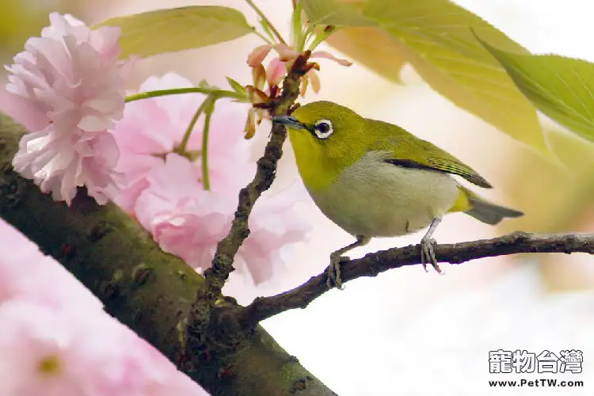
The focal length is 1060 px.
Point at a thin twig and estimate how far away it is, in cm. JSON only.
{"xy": [256, 185], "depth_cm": 38.4}
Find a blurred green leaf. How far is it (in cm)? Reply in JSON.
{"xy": [178, 29], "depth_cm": 41.4}
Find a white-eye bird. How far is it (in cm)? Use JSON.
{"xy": [379, 177], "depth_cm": 45.2}
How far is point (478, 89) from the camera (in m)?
0.413
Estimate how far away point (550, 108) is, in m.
0.339
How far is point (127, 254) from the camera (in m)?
0.416
